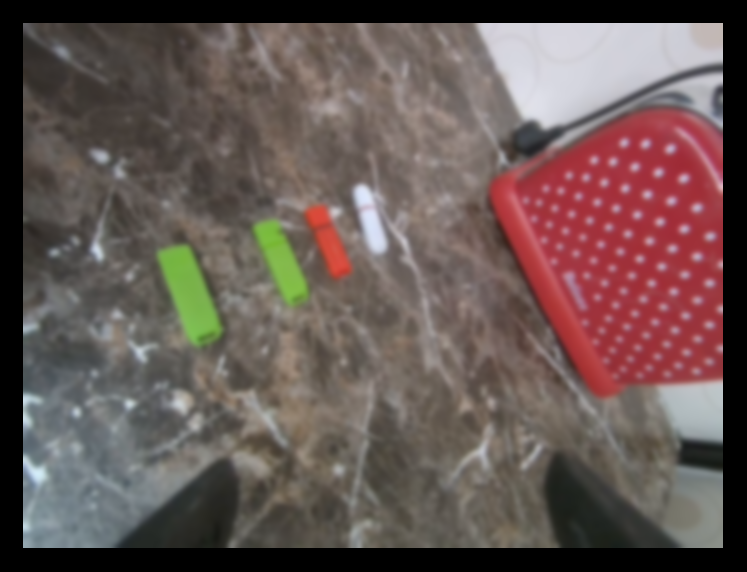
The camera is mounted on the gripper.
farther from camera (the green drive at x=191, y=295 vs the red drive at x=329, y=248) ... the red drive
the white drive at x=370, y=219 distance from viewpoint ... 11.0 inches
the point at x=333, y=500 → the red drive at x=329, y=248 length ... 6.6 inches
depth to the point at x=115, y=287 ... 7.6 inches
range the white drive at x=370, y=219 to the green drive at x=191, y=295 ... 5.7 inches
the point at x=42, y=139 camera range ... 7.7 inches
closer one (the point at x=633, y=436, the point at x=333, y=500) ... the point at x=333, y=500
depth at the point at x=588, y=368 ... 13.7 inches
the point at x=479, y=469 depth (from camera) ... 11.0 inches
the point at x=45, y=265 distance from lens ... 7.2 inches
